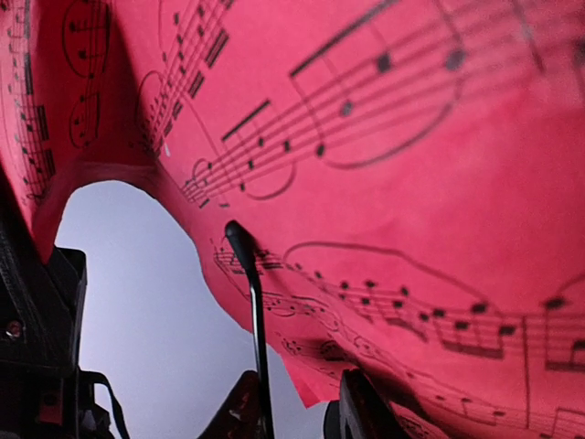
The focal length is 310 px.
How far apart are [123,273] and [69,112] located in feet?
2.026

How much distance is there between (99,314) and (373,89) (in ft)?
2.281

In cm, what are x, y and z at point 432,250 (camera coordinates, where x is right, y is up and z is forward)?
(1.7, -0.4, 3.6)

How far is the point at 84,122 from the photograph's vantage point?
71mm

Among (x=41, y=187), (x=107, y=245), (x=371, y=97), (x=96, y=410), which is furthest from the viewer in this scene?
(x=107, y=245)

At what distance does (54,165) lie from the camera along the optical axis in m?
0.066

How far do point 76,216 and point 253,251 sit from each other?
2.170 feet

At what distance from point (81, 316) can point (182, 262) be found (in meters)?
0.547

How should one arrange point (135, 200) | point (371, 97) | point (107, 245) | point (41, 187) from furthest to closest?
point (135, 200)
point (107, 245)
point (41, 187)
point (371, 97)

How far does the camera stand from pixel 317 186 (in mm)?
46

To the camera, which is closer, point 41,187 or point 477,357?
point 477,357

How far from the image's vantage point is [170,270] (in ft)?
2.067

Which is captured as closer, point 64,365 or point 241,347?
point 64,365

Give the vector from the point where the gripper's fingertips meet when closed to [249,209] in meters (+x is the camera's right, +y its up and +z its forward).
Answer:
(-0.012, 0.056, -0.024)

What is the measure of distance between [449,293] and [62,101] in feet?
0.308

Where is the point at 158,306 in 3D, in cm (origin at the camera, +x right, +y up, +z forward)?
(-29.5, -19.1, 60.1)

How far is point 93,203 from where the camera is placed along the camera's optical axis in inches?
22.73

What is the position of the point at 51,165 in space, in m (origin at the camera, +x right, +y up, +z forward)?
(-0.067, 0.014, 0.066)

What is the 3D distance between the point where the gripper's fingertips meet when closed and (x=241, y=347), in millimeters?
636

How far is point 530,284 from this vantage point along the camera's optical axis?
2.8 cm

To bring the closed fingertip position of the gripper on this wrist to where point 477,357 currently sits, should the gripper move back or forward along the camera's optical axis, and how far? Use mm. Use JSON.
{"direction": "back", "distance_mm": 53}

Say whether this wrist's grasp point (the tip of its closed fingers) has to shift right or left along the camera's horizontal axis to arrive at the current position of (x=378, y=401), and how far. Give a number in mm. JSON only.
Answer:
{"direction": "right", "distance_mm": 20}

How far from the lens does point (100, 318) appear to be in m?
0.537

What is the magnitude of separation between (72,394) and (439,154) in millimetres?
149

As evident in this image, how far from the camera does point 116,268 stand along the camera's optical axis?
57.6 centimetres

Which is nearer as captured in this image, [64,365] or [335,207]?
[335,207]

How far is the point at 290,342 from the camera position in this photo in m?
0.111
